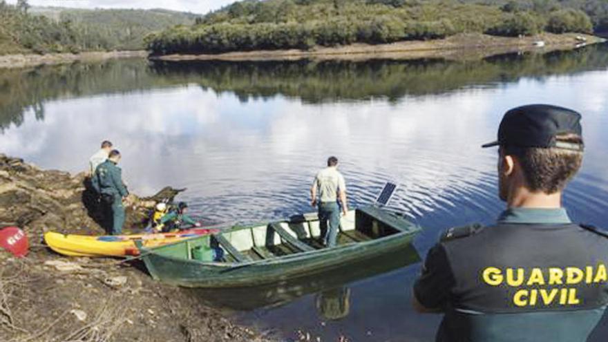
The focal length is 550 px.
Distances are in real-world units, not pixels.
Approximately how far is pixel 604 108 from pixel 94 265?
110 feet

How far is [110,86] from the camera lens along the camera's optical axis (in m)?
67.6

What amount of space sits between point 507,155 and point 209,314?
9.44 meters

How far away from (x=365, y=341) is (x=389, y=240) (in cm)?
406

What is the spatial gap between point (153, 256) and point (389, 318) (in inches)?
206

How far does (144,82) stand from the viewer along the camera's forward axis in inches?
2840

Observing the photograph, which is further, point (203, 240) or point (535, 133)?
point (203, 240)

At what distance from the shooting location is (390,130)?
30812 mm

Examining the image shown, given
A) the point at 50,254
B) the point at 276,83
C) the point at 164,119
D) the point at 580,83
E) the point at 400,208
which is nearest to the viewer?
the point at 50,254

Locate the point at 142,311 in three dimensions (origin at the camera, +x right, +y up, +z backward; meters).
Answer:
(-2.97, -2.58, -10.22)

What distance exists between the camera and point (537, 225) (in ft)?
8.59

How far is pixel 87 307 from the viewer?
9.53 meters

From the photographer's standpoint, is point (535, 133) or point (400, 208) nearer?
point (535, 133)

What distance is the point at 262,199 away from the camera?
1955 cm

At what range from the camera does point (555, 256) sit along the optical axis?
2.58 metres

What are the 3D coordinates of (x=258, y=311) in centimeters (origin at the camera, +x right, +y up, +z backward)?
(-98, -303, -1197)

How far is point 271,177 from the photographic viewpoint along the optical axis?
22078mm

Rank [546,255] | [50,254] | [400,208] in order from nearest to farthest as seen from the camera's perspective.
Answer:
[546,255]
[50,254]
[400,208]

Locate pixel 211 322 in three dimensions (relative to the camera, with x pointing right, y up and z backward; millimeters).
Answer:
(-1772, -2907, -10656)

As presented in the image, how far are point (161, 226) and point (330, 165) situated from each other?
15.7ft

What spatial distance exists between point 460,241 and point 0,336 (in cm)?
700

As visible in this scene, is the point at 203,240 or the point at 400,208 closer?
the point at 203,240

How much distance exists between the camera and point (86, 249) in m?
12.9
